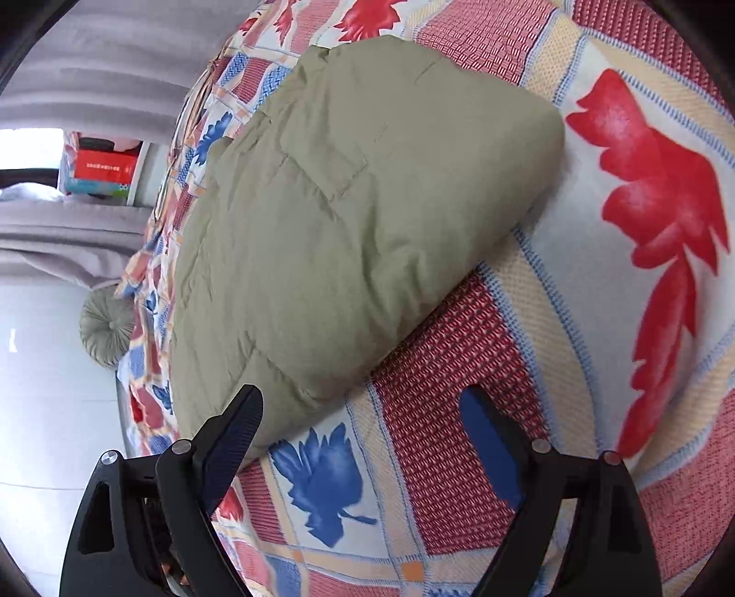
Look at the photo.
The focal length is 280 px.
Depth estimate for pixel <527, 271>, please. No need to be exact. Reply in plain English.
Answer: Approximately 11 cm.
Which is closer to the camera if you compare pixel <408, 311> and pixel <494, 191>? Reply in plain English.
Answer: It looks like pixel <494, 191> is nearer.
please estimate depth for pixel <266, 490>
No need to be exact. Reply in plain English.
Answer: Pixel <266, 490> sits about 27 cm away.
how far is it pixel <266, 490> to pixel <420, 495>
No need to be exact. Reply in plain English.
Answer: Straight line: 22 cm.
In this picture, how far from the camera is pixel <420, 495>? No need to be exact. Reply in plain English.
Answer: It's 14 cm away.
Let me know the depth of pixel <159, 200>. No need to be exact. Reply in plain English.
Answer: 64 cm or so.
Depth estimate for pixel <447, 243>, please. No need to be exact. Reply in plain English.
Answer: I'd estimate 11 cm.
